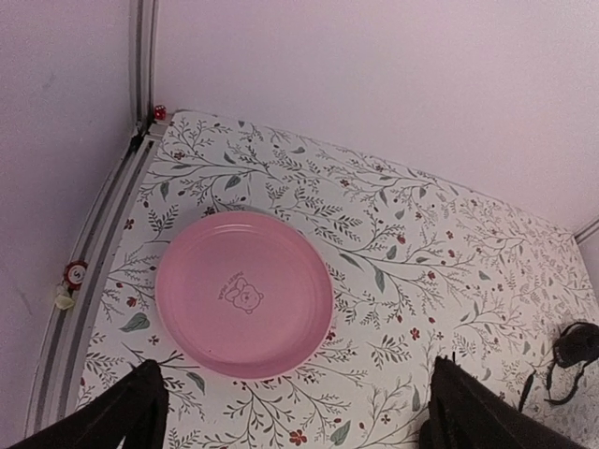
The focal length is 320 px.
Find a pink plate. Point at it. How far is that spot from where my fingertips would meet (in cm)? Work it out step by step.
Where the fingertips would meet: pixel (297, 381), depth ≈ 9.4 cm
Pink plate: pixel (243, 295), depth ≈ 35.1 cm
Forward = object depth - fingertip depth = 35.1 - 9.4 = 25.7 cm
Right of the fingertips ≈ -6.0 cm
Down from the fingertips ≈ 3.3 cm
Distance = sqrt(forward^2 + right^2 + down^2) = sqrt(25.7^2 + (-6.0)^2 + 3.3^2) = 26.6 cm
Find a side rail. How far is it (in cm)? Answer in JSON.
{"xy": [103, 253], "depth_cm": 34.4}
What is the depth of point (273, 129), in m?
0.529
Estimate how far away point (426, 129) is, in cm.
51.5
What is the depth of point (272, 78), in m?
0.452
